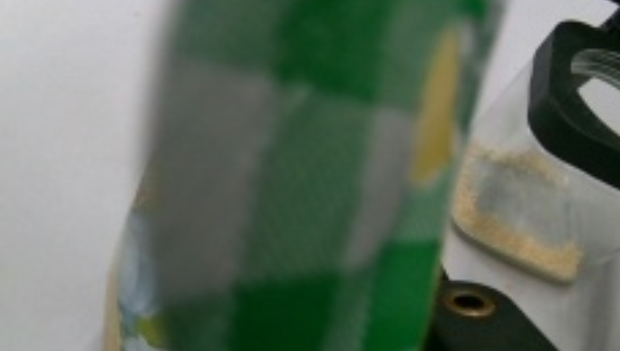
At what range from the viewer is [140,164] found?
24.6cm

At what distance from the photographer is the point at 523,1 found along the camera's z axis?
42.4cm

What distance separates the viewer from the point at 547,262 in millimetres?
277

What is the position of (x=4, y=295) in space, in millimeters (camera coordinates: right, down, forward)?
(-106, 41, 196)

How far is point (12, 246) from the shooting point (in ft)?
0.679

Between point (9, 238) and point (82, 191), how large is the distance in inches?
1.30

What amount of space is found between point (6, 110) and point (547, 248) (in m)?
0.247

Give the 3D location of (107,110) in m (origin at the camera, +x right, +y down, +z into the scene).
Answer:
(-0.089, -0.029, 0.257)

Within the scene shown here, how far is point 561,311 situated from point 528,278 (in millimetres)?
20

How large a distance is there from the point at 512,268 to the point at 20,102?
232 millimetres

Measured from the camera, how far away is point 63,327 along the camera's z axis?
0.197 m

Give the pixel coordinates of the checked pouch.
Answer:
[308,186]

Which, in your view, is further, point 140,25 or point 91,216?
point 140,25

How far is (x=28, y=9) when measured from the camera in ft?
0.904

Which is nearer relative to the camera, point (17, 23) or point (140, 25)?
point (17, 23)

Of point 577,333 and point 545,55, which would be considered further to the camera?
point 577,333

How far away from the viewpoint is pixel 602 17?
1.459 ft

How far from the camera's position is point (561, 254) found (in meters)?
0.277
